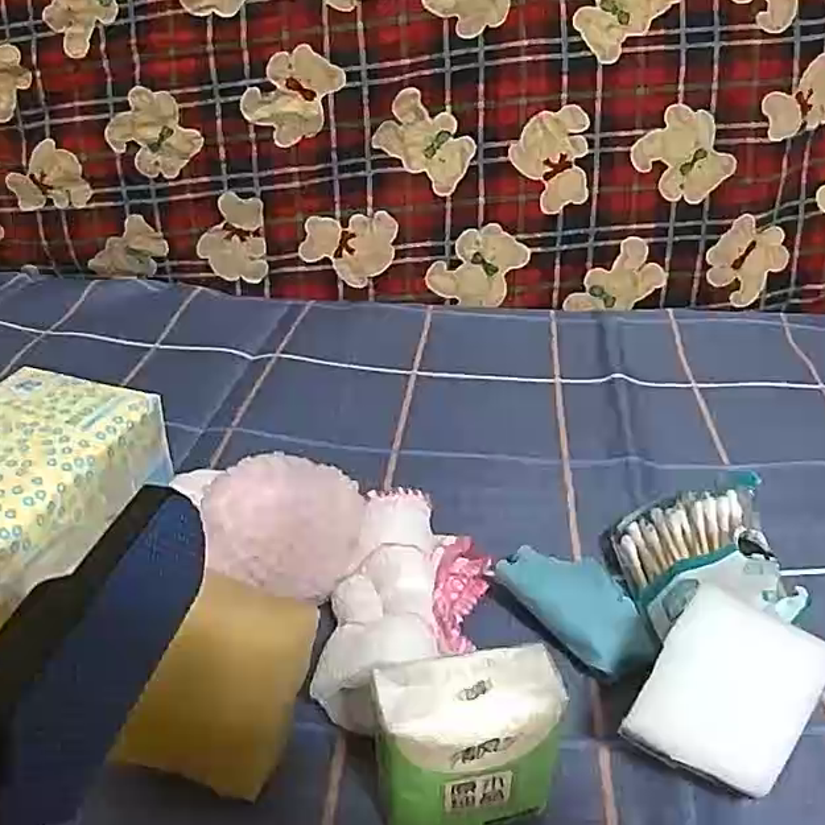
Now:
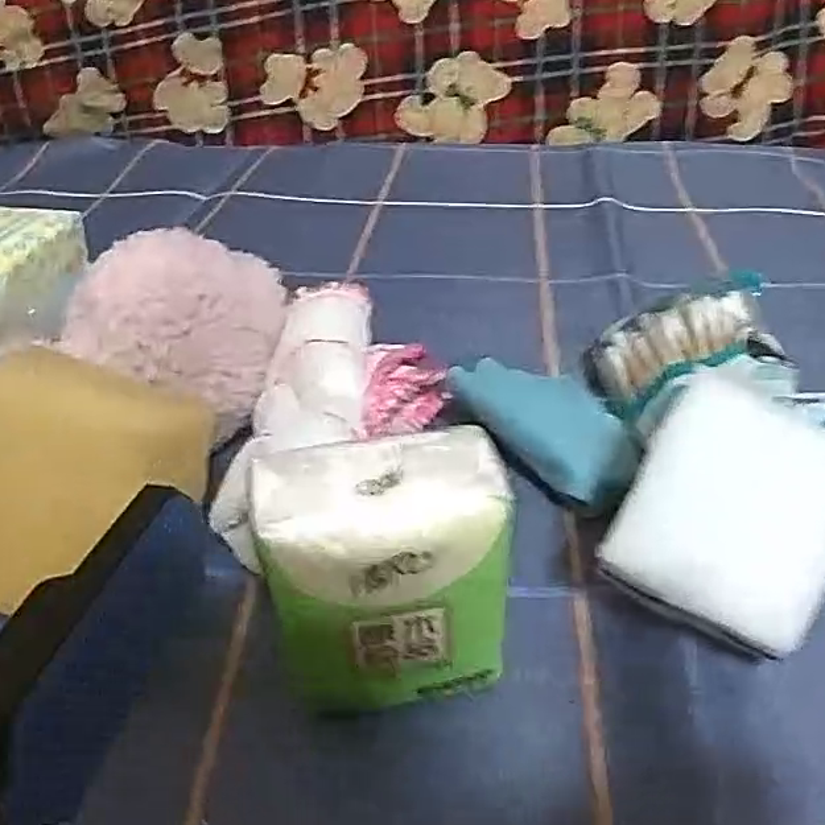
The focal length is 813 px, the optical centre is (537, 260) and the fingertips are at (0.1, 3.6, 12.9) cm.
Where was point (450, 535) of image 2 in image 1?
[524, 726]
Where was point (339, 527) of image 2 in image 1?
[447, 725]
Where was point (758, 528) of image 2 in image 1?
[744, 706]
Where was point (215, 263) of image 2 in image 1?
[312, 487]
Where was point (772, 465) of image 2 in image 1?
[757, 659]
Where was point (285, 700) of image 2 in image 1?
out of view
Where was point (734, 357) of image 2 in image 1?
[730, 554]
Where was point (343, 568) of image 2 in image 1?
[447, 750]
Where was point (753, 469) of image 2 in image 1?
[742, 663]
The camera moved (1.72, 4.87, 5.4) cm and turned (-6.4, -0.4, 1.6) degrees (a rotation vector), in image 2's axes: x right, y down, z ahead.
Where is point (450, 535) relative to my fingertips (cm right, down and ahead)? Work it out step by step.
In image 1: (524, 726)
Lens distortion: large, but it mostly cancels out here
With the camera's turn undone = (524, 726) rotated by (6.4, 0.4, -1.6) degrees = (541, 612)
Disparity in x = 541 - 450 = 91 px
Pixels from centre = 541 - 537 = 4 px
Depth = (focal length * move right - pixels from centre * move ahead) / disparity = (813 * 1.72 - 4 * 5.4) / 91 = (1398.36 - 21.6) / 91 = 1376.76 / 91 = 15.1 cm
Right of the camera ~ -1.7 cm
Down from the camera ~ 5.4 cm
From the fingertips = (right, down, depth) - fingertips = (-1.7, 5.4, 15.1) - (0.1, 3.6, 12.9) = (-1.8, 1.8, 2.2) cm
Is that point where the fingertips would close? no
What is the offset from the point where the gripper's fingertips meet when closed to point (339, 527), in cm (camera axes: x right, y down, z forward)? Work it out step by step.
In image 1: (447, 725)
Lens distortion: large, but it mostly cancels out here
With the camera's turn undone = (447, 725) rotated by (6.4, 0.4, -1.6) degrees = (469, 613)
Disparity in x = 469 - 339 = 130 px
Pixels from centre = 469 - 537 = -68 px
Depth = (focal length * move right - pixels from centre * move ahead) / disparity = (813 * 1.72 - (-68) * 5.4) / 130 = (1398.36 - (-367.2)) / 130 = 1765.56 / 130 = 13.6 cm
Right of the camera ~ -3.5 cm
Down from the camera ~ 4.7 cm
From the fingertips = (right, down, depth) - fingertips = (-3.5, 4.7, 13.6) - (0.1, 3.6, 12.9) = (-3.6, 1.1, 0.7) cm
Is that point where the fingertips would close? maybe
